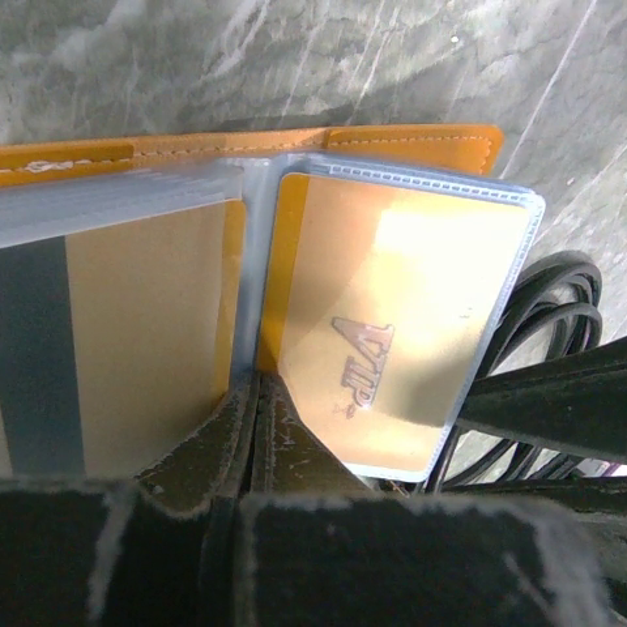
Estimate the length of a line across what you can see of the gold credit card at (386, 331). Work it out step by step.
Real span ≈ 5.3 cm
Edges: (263, 313), (480, 345)
Span in pixels = √((480 − 263)² + (345 − 313)²) = 219 px
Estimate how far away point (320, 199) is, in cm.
11.9
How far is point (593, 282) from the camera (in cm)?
26.5
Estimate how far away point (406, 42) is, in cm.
12.7
